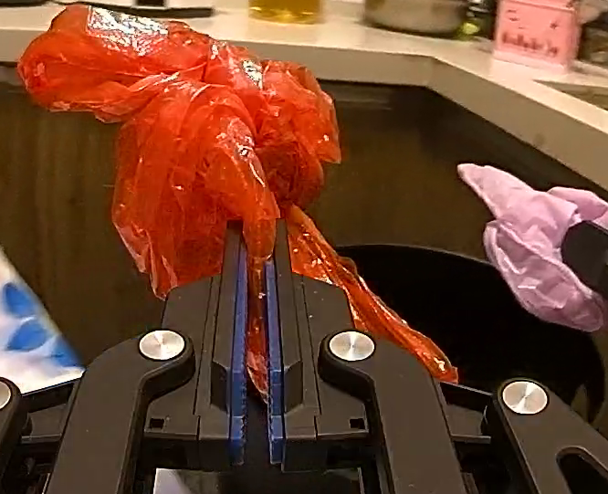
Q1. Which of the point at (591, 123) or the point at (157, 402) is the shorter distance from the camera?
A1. point at (157, 402)

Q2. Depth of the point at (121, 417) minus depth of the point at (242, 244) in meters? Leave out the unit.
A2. -0.045

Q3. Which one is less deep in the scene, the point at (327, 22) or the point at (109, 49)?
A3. point at (109, 49)

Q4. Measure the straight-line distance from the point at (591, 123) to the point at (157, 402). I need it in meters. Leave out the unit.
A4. 0.499

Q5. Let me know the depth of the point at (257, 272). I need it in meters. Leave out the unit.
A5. 0.114

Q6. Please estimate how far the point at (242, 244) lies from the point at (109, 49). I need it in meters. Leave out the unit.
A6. 0.067

